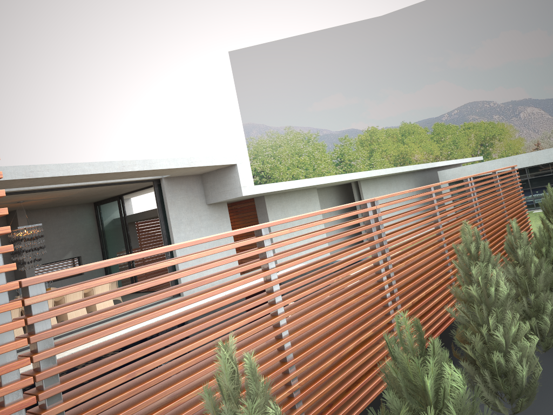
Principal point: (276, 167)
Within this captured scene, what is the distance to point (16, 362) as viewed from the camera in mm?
2103

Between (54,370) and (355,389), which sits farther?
(355,389)

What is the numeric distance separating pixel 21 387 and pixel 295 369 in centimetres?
203

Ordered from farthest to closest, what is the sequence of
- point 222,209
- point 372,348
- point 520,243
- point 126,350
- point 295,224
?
point 295,224 > point 222,209 > point 520,243 > point 372,348 > point 126,350

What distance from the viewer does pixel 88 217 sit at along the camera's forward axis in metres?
16.4

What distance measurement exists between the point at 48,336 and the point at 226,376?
2.90 feet

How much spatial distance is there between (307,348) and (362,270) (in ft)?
4.17

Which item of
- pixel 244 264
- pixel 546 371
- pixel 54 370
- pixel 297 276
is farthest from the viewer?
pixel 297 276

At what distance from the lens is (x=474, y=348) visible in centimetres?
473

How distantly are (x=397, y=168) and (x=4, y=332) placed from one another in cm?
2080

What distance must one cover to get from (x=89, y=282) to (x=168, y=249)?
532 millimetres

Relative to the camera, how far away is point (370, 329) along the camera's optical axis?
4519 millimetres

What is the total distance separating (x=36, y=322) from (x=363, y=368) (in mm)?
2995

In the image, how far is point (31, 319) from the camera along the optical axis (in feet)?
7.18

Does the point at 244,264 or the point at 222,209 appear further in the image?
the point at 222,209

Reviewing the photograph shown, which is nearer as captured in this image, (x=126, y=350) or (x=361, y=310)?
(x=126, y=350)

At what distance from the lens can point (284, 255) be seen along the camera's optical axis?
146 inches

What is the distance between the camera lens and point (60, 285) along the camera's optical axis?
598 inches

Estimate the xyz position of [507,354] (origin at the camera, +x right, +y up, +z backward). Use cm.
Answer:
(220, -178, -454)

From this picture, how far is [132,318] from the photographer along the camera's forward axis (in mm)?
2634

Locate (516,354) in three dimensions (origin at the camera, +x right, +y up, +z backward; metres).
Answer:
(2.30, -1.80, -4.59)

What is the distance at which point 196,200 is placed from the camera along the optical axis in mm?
13947

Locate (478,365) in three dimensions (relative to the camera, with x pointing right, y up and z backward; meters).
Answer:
(1.99, -1.95, -4.71)
